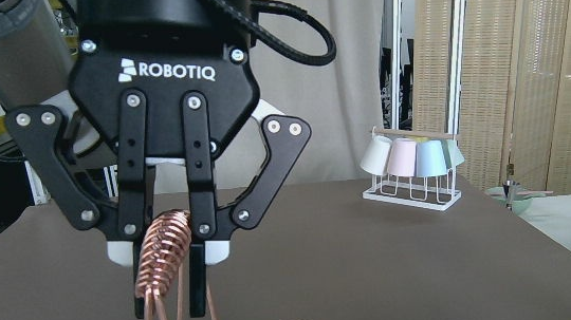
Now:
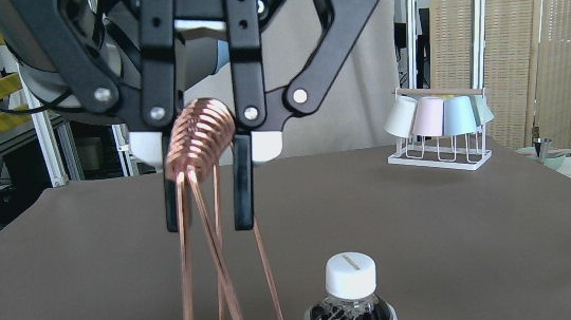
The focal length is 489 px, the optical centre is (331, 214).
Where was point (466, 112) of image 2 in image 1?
[437, 155]
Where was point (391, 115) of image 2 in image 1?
[367, 153]
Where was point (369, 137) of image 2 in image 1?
[350, 166]
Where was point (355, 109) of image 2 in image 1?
[339, 137]
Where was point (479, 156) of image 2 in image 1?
[449, 197]
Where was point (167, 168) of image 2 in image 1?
moved
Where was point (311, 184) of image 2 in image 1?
[287, 216]
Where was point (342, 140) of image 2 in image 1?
[324, 166]
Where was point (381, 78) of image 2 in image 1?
[364, 109]
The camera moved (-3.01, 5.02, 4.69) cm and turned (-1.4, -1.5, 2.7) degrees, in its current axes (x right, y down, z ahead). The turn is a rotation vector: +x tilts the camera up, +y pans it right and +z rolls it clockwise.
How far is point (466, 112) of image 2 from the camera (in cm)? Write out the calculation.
In image 1: (437, 155)
Lens distortion: small
With the camera's turn undone = (437, 155) rotated by (1.4, 1.5, -2.7) degrees = (448, 137)
Shift in y = 137 − 112 = 25 px
Pixels from centre = 137 − 214 = -77 px
Depth = (focal length × move down − pixels from centre × move ahead) ÷ shift = (489 × 5.02 − (-77) × 4.69) ÷ 25 = (2454.78 − (-361.13)) ÷ 25 = 2815.91 ÷ 25 = 112.6 cm
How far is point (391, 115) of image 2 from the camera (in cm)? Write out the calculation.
In image 1: (367, 153)
Lens distortion: small
With the camera's turn undone = (367, 153) rotated by (1.4, 1.5, -2.7) degrees = (377, 139)
Shift in y = 139 − 115 = 24 px
Pixels from centre = 139 − 214 = -75 px
Depth = (focal length × move down − pixels from centre × move ahead) ÷ shift = (489 × 5.02 − (-75) × 4.69) ÷ 24 = (2454.78 − (-351.75)) ÷ 24 = 2806.53 ÷ 24 = 116.9 cm
